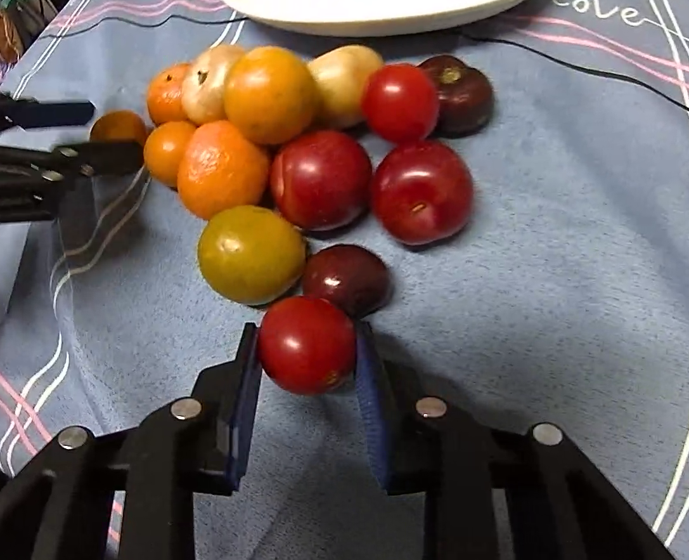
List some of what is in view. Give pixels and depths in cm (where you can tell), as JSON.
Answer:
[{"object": "small orange", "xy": [119, 127], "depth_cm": 18.3}, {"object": "red tomato", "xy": [307, 345], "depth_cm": 10.5}, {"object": "thin black cable", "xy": [632, 81]}]

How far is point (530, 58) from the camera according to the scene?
163mm

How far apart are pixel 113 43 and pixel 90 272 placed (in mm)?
237

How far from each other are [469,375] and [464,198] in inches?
2.44

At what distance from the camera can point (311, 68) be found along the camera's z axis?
0.148m

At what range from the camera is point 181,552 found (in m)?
0.043

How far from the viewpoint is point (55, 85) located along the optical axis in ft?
0.888

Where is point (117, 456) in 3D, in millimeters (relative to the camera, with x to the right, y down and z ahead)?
(-45, 38, 65)

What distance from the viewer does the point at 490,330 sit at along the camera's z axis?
5.33 inches

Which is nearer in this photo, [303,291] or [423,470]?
[423,470]

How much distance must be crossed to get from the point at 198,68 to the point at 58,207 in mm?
93

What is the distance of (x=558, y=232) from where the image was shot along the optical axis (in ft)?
0.455

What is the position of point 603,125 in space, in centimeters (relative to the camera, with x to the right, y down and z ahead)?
(12.6, -6.8, 14.5)

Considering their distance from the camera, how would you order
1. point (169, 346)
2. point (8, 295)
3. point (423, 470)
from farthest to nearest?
point (8, 295) > point (169, 346) > point (423, 470)

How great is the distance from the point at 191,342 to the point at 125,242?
0.239ft

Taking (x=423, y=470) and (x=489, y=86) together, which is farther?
(x=489, y=86)

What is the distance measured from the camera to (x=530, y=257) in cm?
14.0

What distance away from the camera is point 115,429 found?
149 mm
